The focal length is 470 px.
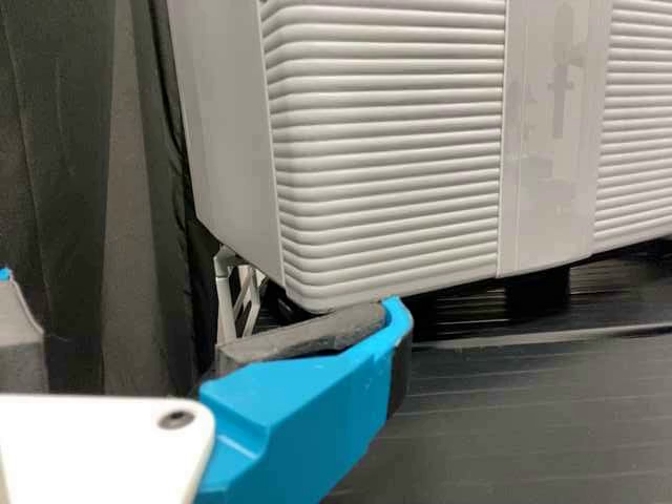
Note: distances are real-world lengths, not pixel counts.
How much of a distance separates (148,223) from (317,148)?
0.424 meters

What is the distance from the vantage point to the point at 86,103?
1.794 feet

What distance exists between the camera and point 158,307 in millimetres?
628

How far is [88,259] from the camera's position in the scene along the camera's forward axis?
0.591 m

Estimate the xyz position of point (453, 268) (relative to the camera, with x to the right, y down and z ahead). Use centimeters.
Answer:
(6.9, 1.1, 27.0)

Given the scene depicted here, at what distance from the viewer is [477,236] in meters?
0.268

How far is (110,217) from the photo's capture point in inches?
23.23

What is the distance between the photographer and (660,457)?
0.209 m

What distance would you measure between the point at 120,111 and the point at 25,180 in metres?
0.135

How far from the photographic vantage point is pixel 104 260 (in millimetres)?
601

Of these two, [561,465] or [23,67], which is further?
[23,67]

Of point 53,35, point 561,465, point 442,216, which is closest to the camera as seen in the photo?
point 561,465

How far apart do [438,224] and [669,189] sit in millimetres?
167

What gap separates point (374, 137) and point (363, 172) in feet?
0.062

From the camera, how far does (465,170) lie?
258mm

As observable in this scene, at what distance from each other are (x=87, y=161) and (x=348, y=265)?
43.9 centimetres

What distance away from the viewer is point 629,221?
0.299 meters

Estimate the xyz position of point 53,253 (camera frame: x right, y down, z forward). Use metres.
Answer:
(-0.342, 0.006, 0.583)

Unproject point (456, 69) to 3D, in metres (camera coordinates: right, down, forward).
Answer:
(0.064, -0.092, 0.244)

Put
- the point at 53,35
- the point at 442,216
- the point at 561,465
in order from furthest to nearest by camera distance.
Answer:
the point at 53,35 > the point at 442,216 > the point at 561,465

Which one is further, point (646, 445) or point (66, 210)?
point (66, 210)

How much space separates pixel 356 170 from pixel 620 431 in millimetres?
180
